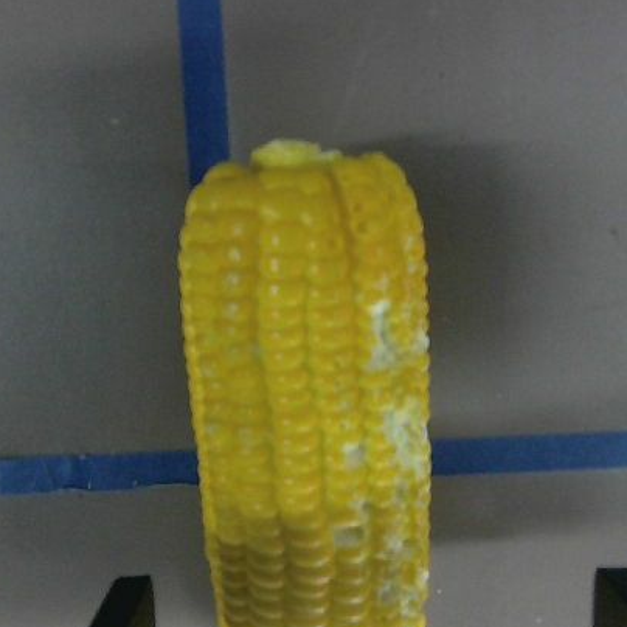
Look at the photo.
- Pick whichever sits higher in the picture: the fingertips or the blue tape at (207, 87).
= The blue tape at (207, 87)
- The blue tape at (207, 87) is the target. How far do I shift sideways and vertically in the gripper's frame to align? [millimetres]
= left 37; up 113
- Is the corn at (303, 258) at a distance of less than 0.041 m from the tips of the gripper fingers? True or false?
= False
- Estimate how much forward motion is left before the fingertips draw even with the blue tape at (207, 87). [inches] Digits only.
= 0.8
